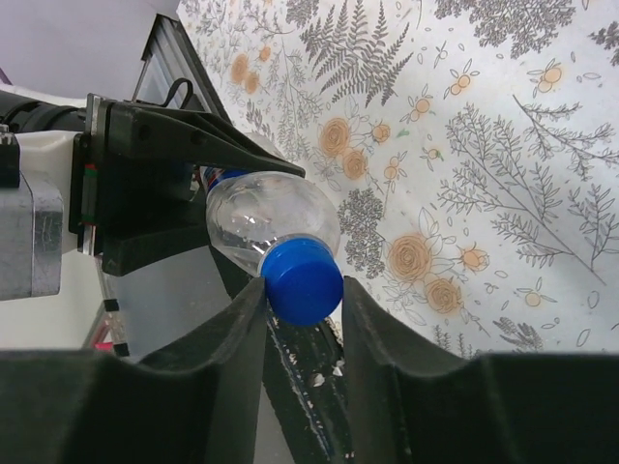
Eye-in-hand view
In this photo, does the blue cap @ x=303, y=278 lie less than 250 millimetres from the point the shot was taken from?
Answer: yes
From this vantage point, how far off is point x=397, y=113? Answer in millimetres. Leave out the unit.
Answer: 334
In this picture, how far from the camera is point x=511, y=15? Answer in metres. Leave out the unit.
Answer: 0.268
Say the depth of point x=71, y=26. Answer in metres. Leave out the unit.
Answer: 0.649
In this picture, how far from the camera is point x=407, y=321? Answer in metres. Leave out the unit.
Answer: 0.321
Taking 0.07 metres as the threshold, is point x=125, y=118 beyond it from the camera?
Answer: yes
